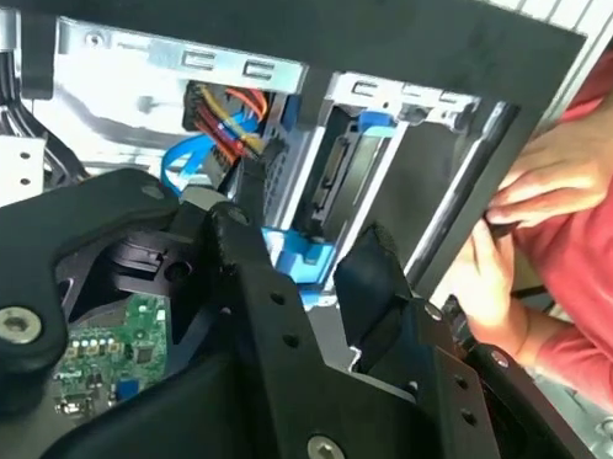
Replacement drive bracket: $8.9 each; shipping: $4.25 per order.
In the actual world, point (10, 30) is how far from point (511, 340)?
~78.9 cm
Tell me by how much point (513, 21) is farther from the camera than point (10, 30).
~7.0 cm
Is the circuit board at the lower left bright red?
No, the circuit board is green.
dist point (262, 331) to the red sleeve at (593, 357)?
~80.3 cm
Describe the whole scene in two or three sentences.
A black gripper with bolted fingers reaches toward an open metal case that looks like a computer chassis, with bright blue plastic parts and a bundle of colourful wires inside. A green circuit board shows through an opening at the lower left. On the right, a person in red clothing has their hands near the edge of the case.
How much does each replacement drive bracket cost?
Each replacement drive bracket costs $8.9.
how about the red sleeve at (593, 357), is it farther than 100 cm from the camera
Nope
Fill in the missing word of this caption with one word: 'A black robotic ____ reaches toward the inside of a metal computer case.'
Gripper
